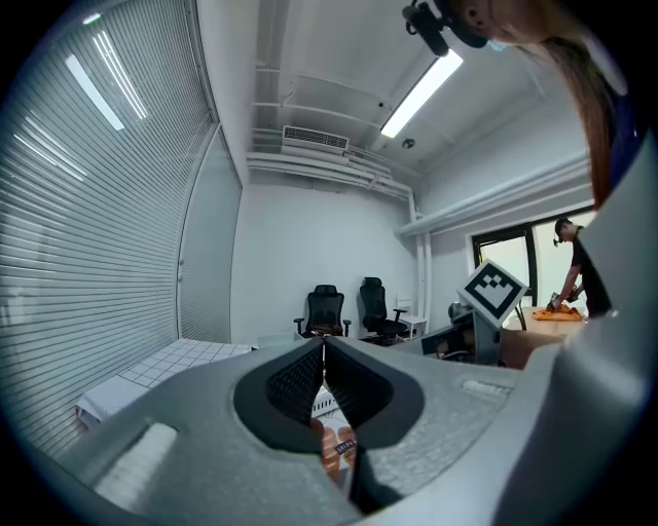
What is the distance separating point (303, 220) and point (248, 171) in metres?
1.16

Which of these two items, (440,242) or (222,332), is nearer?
(222,332)

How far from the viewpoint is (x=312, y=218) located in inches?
95.37

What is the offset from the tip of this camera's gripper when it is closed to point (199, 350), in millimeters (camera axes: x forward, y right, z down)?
(463, -634, 387)

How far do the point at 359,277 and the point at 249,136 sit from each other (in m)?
2.74

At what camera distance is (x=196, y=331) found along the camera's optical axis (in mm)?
922

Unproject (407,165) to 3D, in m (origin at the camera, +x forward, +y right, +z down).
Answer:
(2.666, 1.621, -1.942)

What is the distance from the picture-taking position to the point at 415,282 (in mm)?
2840

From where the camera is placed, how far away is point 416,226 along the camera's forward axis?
242.2cm

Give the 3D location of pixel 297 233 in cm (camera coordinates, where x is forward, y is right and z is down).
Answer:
(232.3, -45.8, -42.2)

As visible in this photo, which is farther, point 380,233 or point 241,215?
point 380,233

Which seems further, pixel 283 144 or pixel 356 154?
pixel 356 154

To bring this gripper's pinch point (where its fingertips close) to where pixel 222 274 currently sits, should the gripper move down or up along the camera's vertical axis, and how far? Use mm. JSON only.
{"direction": "down", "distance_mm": 96}

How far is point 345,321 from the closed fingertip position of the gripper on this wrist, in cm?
175.6

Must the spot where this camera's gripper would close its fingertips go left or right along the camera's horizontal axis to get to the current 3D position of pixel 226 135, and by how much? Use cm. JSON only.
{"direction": "left", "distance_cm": 96.0}

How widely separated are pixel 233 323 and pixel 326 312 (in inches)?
49.08

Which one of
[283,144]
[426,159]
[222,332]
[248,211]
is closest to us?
[222,332]

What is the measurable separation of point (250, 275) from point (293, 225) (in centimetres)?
97.9

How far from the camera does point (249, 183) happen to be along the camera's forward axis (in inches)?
86.12

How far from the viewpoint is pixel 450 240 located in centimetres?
229.8

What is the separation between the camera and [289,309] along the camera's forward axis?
7.044 ft

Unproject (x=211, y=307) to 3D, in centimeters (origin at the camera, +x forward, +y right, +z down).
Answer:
(121.8, -108.1, 43.2)

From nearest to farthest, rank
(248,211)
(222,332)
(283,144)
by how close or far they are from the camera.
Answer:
(222,332) → (283,144) → (248,211)

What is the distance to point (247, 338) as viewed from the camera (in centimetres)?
191.2

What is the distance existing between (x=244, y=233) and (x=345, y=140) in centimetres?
193.7

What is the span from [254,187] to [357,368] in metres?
2.75

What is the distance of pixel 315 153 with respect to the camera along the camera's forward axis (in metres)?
1.94
